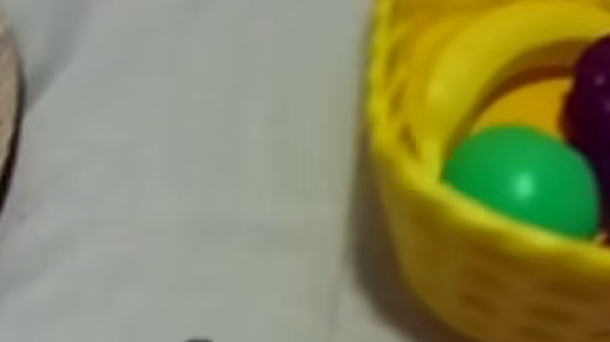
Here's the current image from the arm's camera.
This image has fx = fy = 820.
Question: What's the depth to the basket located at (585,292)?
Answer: About 23 centimetres

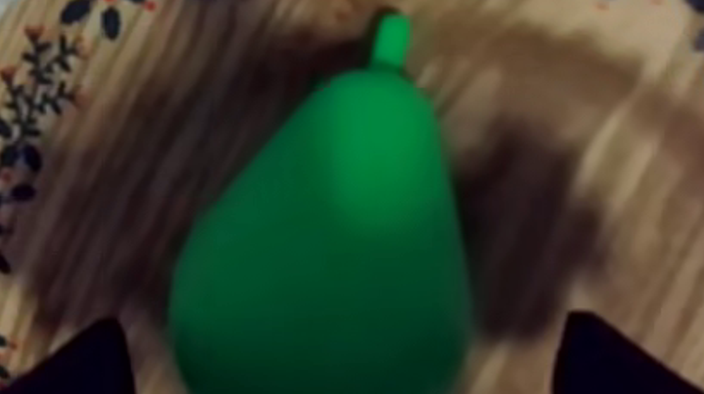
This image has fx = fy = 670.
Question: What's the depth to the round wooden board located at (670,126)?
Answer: About 15 centimetres

